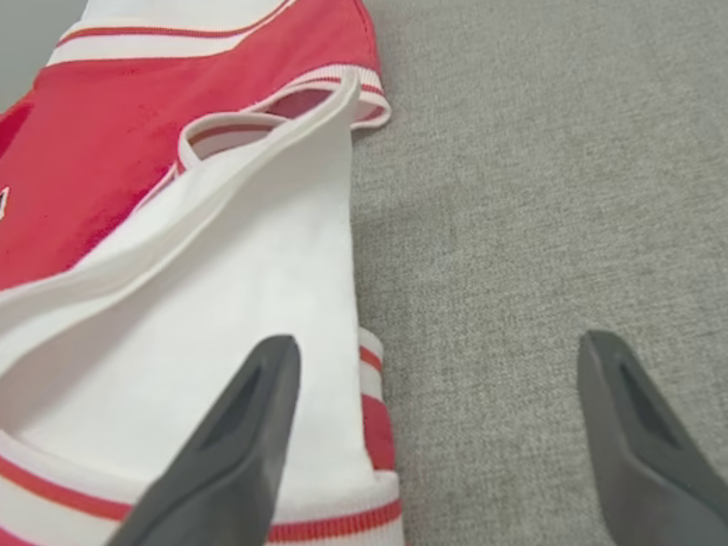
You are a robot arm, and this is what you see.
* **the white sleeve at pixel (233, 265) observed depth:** 15.0 cm.
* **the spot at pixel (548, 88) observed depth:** 21.2 cm.
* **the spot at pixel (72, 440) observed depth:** 14.6 cm.
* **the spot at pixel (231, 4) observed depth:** 27.7 cm.
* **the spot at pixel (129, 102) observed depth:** 25.6 cm.
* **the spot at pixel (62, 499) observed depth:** 13.9 cm.
